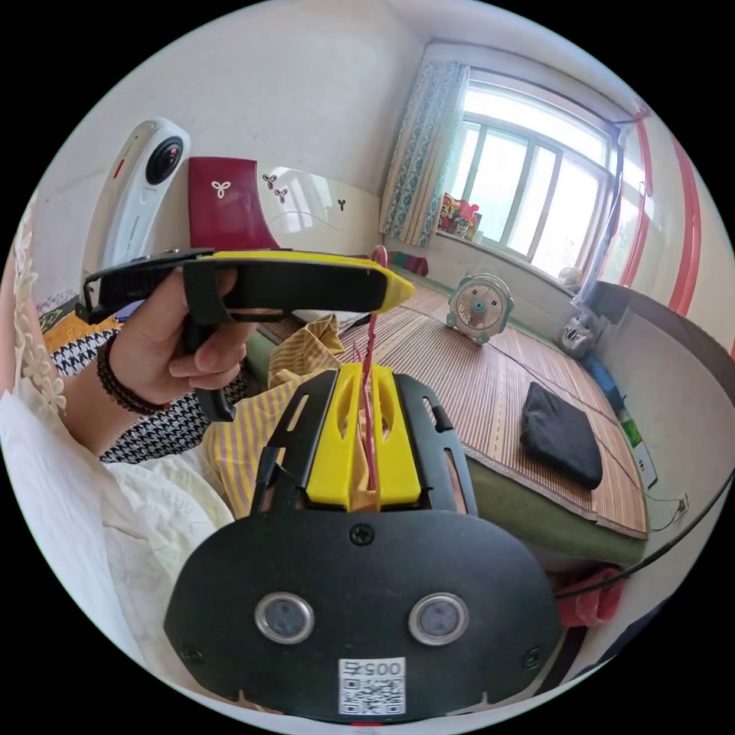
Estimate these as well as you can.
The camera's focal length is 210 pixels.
Point 498,347 from point 508,382, distance, in metres? No need to be exact.
=> 0.4 meters
Work out how far point 526,295 is from point 348,219. [metres] No need to be exact.
=> 1.8 meters
Point 408,190 and point 498,347: which of them is farther from the lens?
=> point 408,190
I need to know: is point 515,494 nearer the camera than point 526,295 is? Return a boolean.
=> true
Give the depth of point 447,199 relative to the camera. [metres] No need to be exact.
=> 1.7 meters
How far off is point 508,382 from whoever took this picture, in metres? No need to be exact.
=> 0.8 meters
